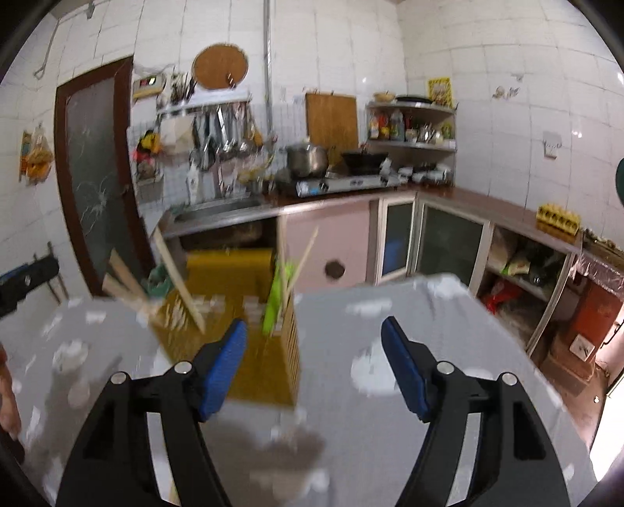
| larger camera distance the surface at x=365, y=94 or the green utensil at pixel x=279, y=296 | The surface at x=365, y=94 |
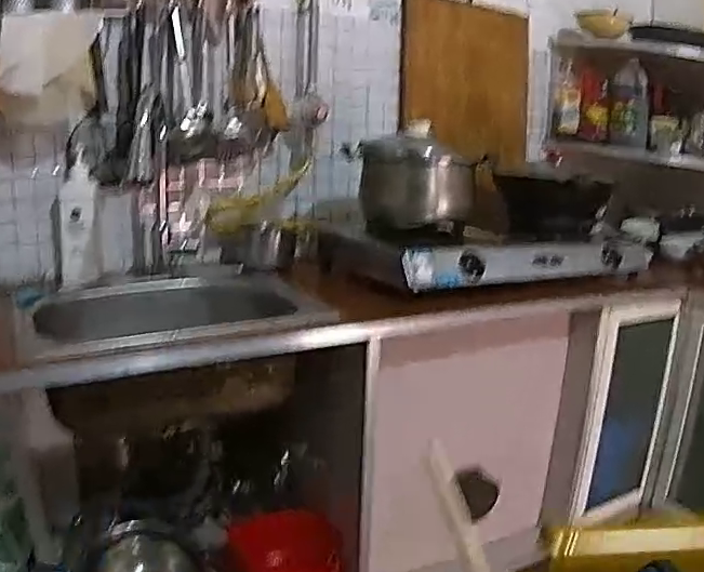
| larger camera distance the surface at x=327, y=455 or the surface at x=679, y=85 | The surface at x=679, y=85 |
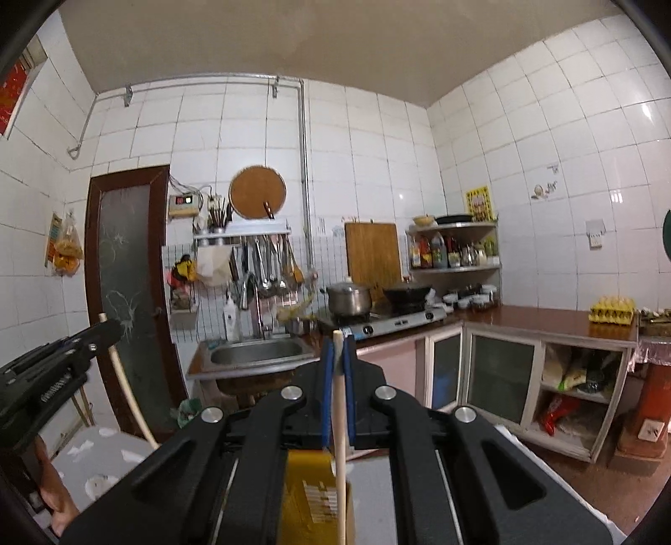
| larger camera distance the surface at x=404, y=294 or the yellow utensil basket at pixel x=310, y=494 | The surface at x=404, y=294 |
